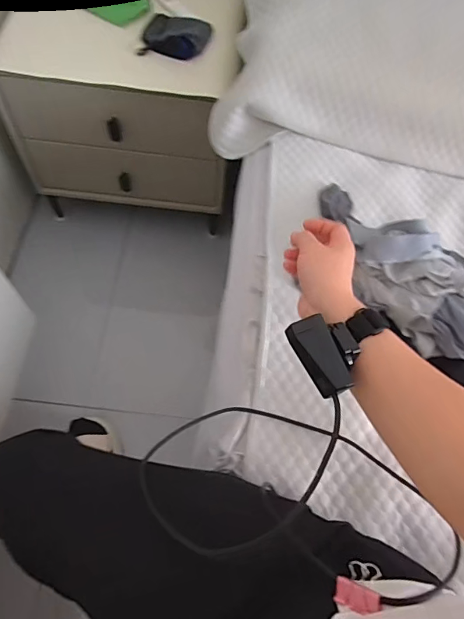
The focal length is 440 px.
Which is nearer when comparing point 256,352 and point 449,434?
point 449,434

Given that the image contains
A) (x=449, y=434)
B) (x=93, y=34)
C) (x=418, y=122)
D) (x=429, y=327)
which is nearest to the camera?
(x=449, y=434)

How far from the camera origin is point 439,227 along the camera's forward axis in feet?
2.270

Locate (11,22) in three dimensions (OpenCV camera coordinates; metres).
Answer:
(-0.428, -0.559, 0.850)

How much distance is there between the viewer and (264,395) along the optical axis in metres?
0.556

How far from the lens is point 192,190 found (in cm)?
109.1

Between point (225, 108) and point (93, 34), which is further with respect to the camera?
point (93, 34)

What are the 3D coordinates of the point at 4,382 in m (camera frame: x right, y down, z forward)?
(-0.368, 0.117, 0.705)

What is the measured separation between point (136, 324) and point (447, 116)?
0.843 metres

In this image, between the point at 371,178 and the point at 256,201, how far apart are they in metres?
0.199

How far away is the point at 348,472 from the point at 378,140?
1.762 ft

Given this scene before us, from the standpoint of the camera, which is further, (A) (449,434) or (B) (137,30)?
(B) (137,30)

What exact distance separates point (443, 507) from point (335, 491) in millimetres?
193

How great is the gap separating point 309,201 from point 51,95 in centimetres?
56.8

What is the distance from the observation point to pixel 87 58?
836 millimetres

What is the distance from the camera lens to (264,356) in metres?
0.573

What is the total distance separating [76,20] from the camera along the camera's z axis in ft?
2.855

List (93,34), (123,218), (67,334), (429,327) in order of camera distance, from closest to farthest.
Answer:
(429,327) < (93,34) < (67,334) < (123,218)

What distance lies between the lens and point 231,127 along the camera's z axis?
74.7 cm

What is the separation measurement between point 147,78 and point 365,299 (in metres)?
0.603

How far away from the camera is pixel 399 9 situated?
747mm

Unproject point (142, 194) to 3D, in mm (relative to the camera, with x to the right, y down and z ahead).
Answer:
(-222, -286, 1086)

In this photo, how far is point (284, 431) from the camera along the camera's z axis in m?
0.536
